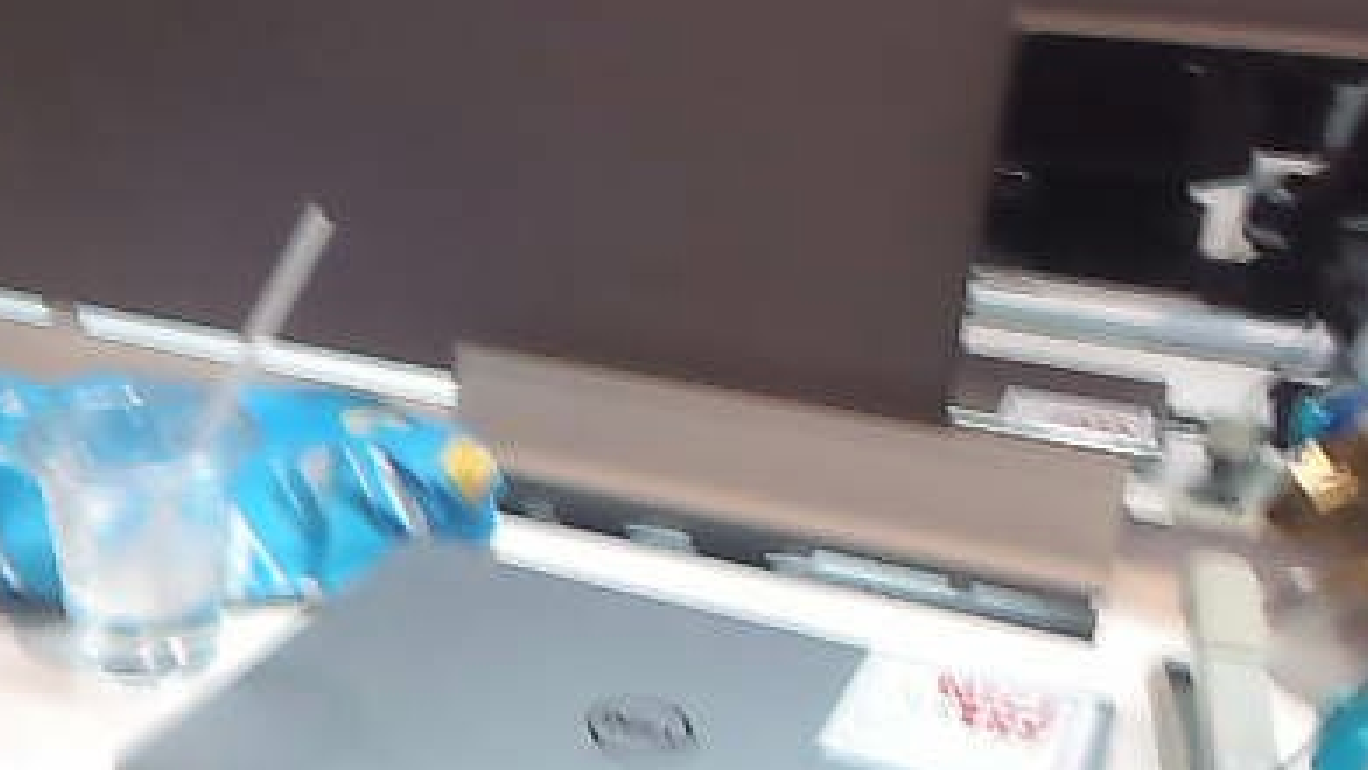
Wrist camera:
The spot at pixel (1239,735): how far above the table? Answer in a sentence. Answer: It's 3.7 centimeters up.
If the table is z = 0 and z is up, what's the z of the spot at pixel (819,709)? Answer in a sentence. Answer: It's 2.0 centimeters up.
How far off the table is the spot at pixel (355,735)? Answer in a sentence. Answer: Its height is 2.1 centimeters.
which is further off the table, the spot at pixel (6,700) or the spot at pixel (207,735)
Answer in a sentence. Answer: The spot at pixel (207,735) is higher.
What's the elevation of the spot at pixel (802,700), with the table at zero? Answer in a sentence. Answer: Its height is 2.0 centimeters.
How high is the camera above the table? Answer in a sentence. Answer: The camera is at 34.8 centimeters.
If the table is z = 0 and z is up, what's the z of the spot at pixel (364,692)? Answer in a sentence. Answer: It's 2.0 centimeters up.
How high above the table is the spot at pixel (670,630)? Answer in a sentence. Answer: It's 2.0 centimeters up.
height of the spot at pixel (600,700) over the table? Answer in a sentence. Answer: It's 2.0 centimeters up.
